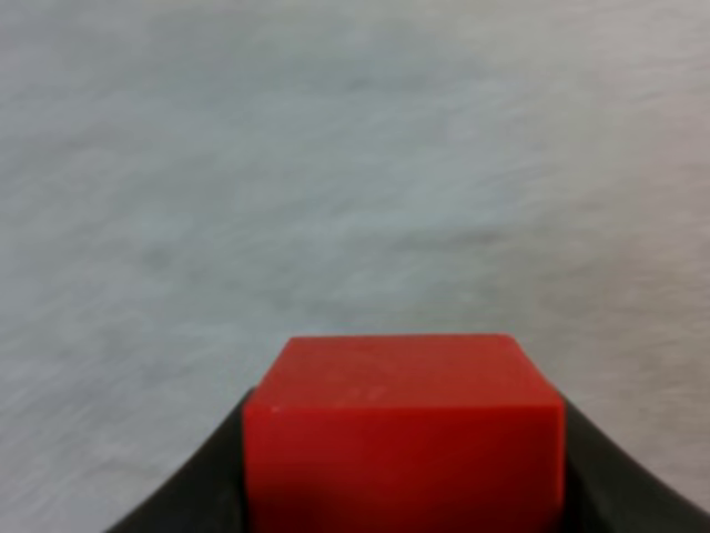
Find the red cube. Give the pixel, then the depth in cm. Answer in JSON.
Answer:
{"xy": [402, 432], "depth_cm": 9.0}

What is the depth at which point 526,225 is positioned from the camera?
38.8 centimetres

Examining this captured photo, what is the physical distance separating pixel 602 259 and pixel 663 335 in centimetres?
5.3

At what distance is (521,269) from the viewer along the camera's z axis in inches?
15.12

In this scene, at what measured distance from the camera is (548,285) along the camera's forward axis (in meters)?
0.382

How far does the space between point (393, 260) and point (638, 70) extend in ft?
0.600

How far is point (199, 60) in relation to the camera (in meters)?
0.415

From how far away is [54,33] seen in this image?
1.386 ft

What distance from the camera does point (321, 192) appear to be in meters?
0.398

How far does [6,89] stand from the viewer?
1.368 ft

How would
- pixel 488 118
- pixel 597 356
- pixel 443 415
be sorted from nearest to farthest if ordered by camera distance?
pixel 443 415 < pixel 597 356 < pixel 488 118

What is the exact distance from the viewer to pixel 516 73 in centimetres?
40.4

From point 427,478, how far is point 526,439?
0.014m

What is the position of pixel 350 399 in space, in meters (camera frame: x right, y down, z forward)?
(-0.002, 0.017, 0.092)

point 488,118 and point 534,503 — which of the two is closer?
point 534,503

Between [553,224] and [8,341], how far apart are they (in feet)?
1.047

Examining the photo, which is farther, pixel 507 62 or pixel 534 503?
pixel 507 62

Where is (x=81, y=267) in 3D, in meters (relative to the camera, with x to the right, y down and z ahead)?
(-0.164, -0.006, 0.397)
